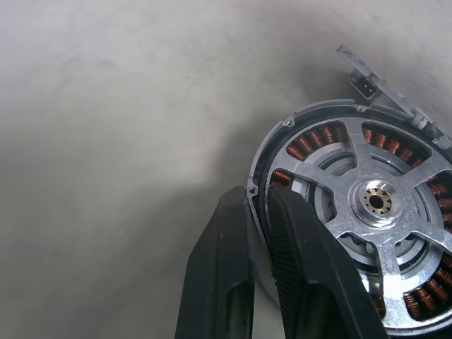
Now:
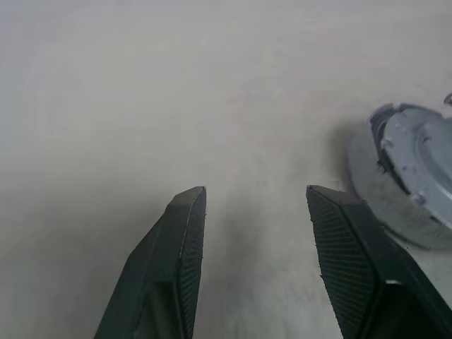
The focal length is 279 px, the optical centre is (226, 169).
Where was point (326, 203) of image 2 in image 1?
on the gripper
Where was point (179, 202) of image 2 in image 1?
on the gripper
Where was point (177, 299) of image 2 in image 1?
on the gripper
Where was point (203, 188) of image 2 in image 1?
moved
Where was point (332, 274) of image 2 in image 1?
on the gripper
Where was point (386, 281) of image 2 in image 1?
on the gripper
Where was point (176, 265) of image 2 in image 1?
on the gripper
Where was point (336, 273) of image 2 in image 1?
on the gripper
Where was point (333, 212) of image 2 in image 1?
on the gripper
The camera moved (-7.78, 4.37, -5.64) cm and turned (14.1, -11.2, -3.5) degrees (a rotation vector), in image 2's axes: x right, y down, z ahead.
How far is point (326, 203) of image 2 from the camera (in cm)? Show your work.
Match in image 1: it moves with the camera, so can't triangulate
Depth: about 8.1 cm
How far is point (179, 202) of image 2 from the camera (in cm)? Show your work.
Match in image 1: it moves with the camera, so can't triangulate
Depth: about 8.0 cm
